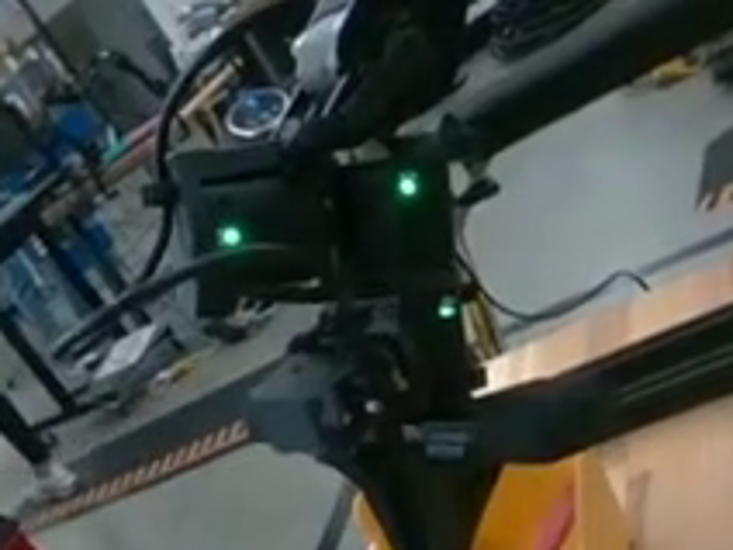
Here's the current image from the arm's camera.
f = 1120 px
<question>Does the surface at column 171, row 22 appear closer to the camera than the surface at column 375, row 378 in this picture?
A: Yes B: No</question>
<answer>B: No</answer>
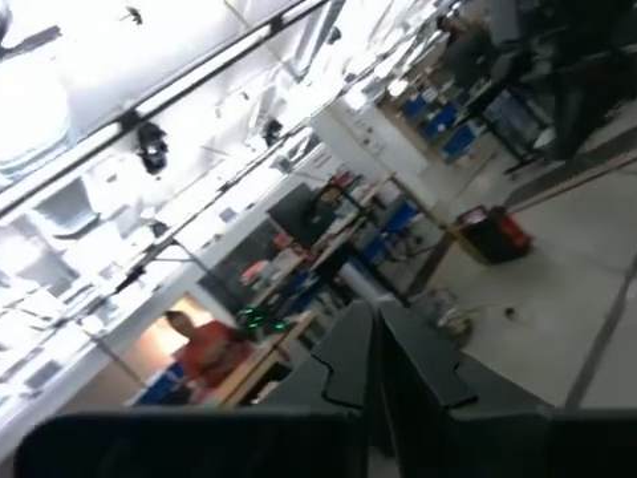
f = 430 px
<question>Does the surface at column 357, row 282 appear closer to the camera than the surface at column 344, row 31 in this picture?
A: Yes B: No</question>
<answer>A: Yes</answer>
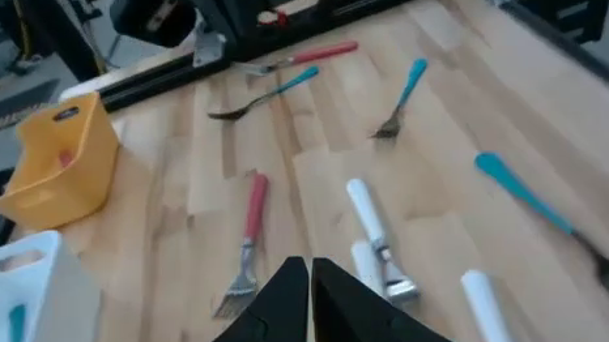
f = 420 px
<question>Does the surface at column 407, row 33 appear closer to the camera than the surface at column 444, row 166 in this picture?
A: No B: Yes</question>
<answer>A: No</answer>
